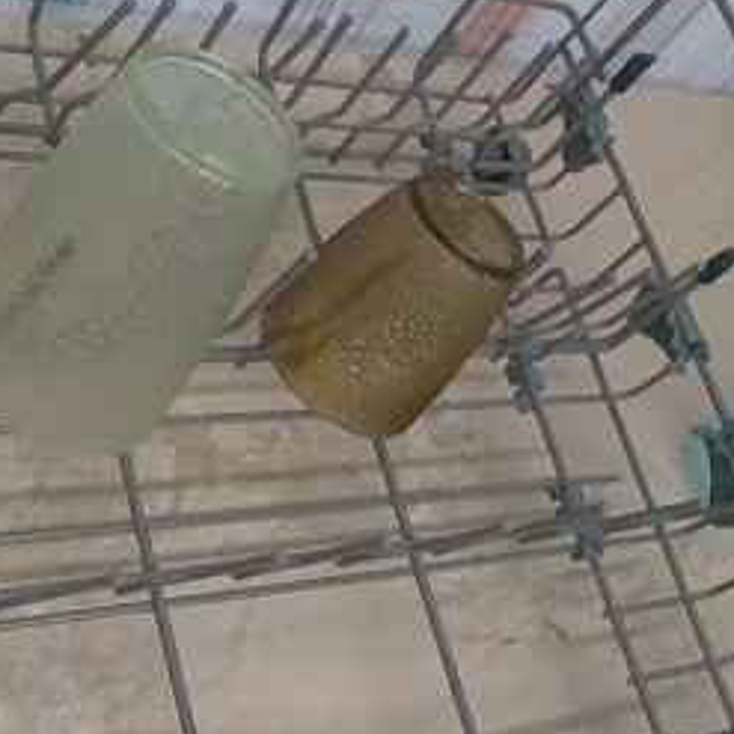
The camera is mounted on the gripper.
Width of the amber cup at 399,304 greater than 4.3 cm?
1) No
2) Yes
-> 2) Yes
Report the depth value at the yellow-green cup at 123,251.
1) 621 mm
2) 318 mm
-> 2) 318 mm
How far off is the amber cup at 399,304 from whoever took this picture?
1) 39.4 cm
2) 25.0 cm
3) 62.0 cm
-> 1) 39.4 cm
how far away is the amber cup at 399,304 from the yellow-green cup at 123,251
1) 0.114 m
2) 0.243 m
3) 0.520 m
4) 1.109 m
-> 1) 0.114 m
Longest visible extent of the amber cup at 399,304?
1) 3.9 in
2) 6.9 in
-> 1) 3.9 in
